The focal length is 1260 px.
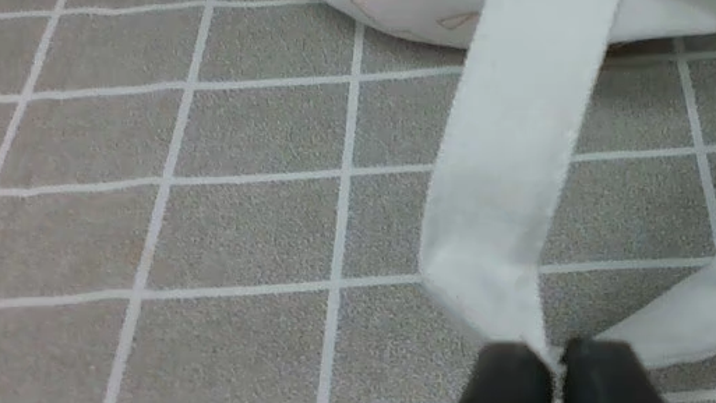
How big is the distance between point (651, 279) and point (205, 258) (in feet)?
0.35

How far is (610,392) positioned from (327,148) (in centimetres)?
23.5

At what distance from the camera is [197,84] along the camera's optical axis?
35.7 cm

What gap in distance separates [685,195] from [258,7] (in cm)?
14.5

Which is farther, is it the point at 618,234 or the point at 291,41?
the point at 291,41

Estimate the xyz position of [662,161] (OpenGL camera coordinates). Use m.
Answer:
(0.077, 0.010, -0.316)

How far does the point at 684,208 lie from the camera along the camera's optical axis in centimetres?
30.3

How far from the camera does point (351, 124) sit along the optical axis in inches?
13.35

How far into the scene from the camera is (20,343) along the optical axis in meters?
0.30

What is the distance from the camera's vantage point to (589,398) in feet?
0.33

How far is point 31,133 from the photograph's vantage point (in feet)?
1.15

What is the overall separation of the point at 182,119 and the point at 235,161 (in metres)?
0.02

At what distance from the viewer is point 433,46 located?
1.173ft

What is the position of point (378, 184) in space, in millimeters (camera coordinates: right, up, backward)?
(5, 4, -321)

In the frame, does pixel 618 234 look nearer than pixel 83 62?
Yes

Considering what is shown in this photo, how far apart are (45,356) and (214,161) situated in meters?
0.07

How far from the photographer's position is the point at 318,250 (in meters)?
0.31

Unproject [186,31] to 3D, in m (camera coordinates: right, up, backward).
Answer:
(-0.050, 0.050, -0.376)

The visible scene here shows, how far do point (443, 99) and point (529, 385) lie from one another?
241 mm

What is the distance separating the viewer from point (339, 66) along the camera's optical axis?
357 millimetres
